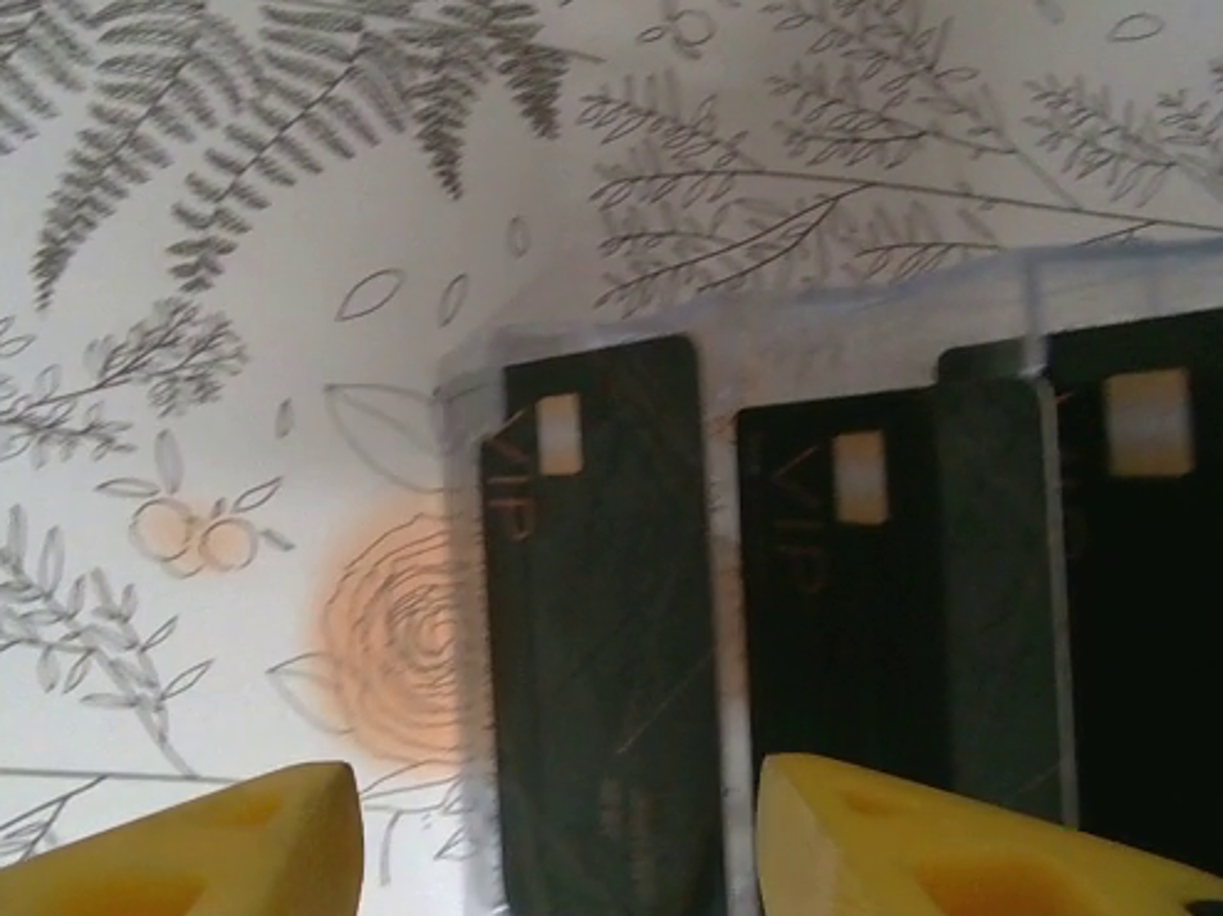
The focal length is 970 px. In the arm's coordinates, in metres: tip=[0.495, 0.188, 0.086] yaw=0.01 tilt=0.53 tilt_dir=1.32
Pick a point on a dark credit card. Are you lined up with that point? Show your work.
Dark credit card: pixel (595, 479)
Where the gripper would land: (507, 704)
Gap right in the picture ~ 0.011 m
Gap up in the picture ~ 0.032 m
Picture right, in the arm's axes = (cos(yaw), sin(yaw)) = (cos(0.01), sin(0.01)) = (1.000, 0.010)
Picture up, in the arm's axes = (-sin(yaw), cos(yaw)) = (-0.010, 1.000)
Move = gap right * picture right + gap up * picture up = 0.011 * (1.000, 0.010) + 0.032 * (-0.010, 1.000) = (0.011, 0.032) m
Goal = tip + move = (0.495, 0.188) + (0.011, 0.032) = (0.506, 0.220) m
Distance to move = sqrt(0.011**2 + 0.032**2) = 0.034 m
Lined up (within 0.02 m)? 0.034 >= 0.02, so no
